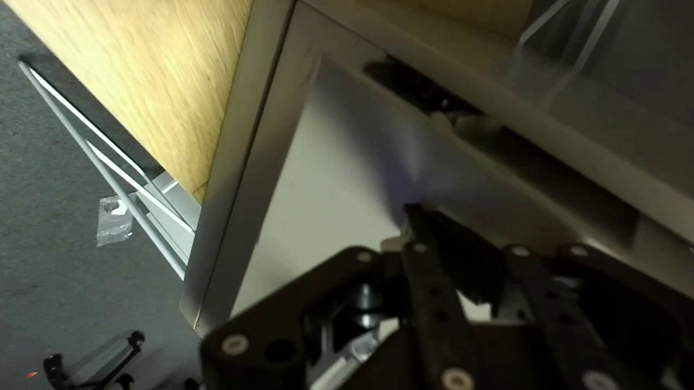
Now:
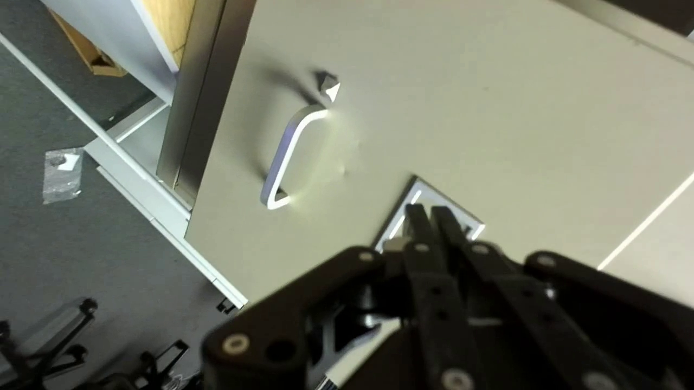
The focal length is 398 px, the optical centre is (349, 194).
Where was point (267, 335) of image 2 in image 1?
on the gripper
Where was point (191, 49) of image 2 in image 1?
[216, 182]
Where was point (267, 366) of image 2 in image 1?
on the gripper
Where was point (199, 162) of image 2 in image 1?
[223, 300]
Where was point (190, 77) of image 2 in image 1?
[214, 211]
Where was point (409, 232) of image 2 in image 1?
on the gripper
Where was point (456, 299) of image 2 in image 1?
on the gripper
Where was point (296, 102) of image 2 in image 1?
hidden
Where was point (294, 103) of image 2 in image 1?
hidden
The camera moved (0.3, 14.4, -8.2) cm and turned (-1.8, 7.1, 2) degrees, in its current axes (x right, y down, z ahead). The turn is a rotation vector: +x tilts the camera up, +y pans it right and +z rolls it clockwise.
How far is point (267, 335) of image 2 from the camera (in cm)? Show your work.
In image 1: it moves with the camera, so can't triangulate
Depth ≈ 8.7 cm
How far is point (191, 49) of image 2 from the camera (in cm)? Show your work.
In image 1: (216, 182)
Lens distortion: small
Without the rotation = (216, 182) rotated by (1.8, -7.1, -2) degrees = (158, 174)
Parallax in y = 174 - 49 = 125 px
Pixels from centre = 174 - 194 = -20 px
Depth = (focal length × move down - pixels from centre × move ahead) / parallax = (398 × 14.4 - (-20) × (-8.2)) / 125 = (5731.2 - 164) / 125 = 5567.2 / 125 = 44.5 cm
